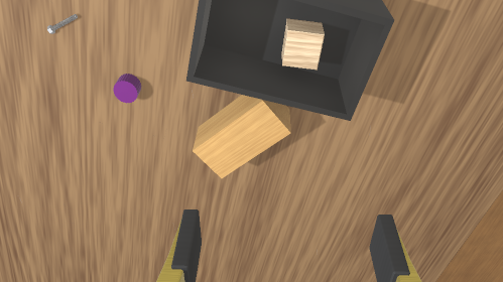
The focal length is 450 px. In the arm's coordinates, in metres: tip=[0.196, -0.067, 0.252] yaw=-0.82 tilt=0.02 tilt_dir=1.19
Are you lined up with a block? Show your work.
Block: pixel (302, 43)
Going straight down, the gripper lands at: (280, 7)
Error right in the image ≈ 0.020 m
Error up in the image ≈ -0.020 m
Image right, in the arm's axes = (cos(yaw), sin(yaw)) = (cos(-0.82), sin(-0.82)) = (0.682, -0.731)
Image up, in the arm's axes = (-sin(yaw), cos(yaw)) = (0.731, 0.682)
Move = error right × image right + error up × image up = 0.020 × (0.682, -0.731) + (-0.020) × (0.731, 0.682) = (-0.001, -0.028) m
Goal = tip + move = (0.196, -0.067) + (-0.001, -0.028) = (0.195, -0.095) m
Distance to move = √((-0.001)² + (-0.028)²) = 0.028 m
Lined up (within 0.02 m)? 0.028 ≥ 0.02, so no
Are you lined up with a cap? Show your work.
Cap: pixel (127, 88)
Going straight down, the gripper lands at: (280, 7)
Error right in the image ≈ -0.138 m
Error up in the image ≈ -0.072 m
Image right, in the arm's axes = (cos(yaw), sin(yaw)) = (cos(-0.82), sin(-0.82)) = (0.682, -0.731)
Image up, in the arm's axes = (-sin(yaw), cos(yaw)) = (0.731, 0.682)
Move = error right × image right + error up × image up = -0.138 × (0.682, -0.731) + (-0.072) × (0.731, 0.682) = (-0.147, 0.052) m
Goal = tip + move = (0.196, -0.067) + (-0.147, 0.052) = (0.049, -0.015) m
Distance to move = √((-0.147)² + 0.052²) = 0.156 m
Lined up (within 0.02 m)? 0.156 ≥ 0.02, so no
